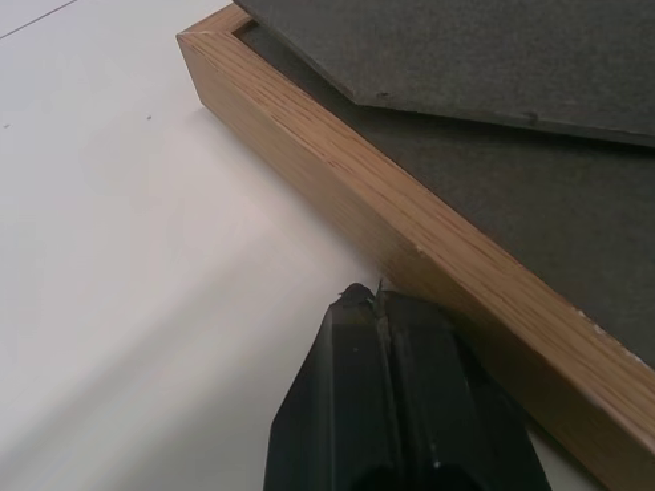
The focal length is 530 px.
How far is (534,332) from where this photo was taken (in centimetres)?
7.4

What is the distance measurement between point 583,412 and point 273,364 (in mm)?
53

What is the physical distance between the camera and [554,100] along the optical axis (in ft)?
0.309

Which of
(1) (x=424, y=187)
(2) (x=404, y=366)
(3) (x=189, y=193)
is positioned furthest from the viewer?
(3) (x=189, y=193)

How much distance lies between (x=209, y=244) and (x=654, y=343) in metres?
0.085

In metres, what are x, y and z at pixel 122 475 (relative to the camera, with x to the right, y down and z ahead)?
(-0.036, 0.041, 0.090)

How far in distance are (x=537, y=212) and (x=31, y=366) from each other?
10.0 centimetres

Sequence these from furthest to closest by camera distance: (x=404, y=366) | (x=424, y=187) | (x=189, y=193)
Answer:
(x=189, y=193)
(x=424, y=187)
(x=404, y=366)

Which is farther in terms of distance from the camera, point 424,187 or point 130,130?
point 130,130

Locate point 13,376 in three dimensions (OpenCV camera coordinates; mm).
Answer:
(-62, 26, 102)

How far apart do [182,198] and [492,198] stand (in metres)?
0.069

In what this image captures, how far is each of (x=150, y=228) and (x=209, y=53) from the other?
41 millimetres

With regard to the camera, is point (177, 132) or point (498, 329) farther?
point (177, 132)

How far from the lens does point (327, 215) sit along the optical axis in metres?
0.105

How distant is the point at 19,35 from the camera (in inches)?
6.64

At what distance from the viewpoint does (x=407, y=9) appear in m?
0.110

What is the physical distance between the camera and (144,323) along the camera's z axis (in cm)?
10.6

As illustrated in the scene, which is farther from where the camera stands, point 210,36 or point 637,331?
point 210,36

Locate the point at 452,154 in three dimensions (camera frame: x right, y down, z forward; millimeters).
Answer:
(23, -17, 97)

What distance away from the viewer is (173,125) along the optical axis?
0.442 feet

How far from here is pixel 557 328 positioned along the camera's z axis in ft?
0.244

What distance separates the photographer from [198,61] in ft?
0.387
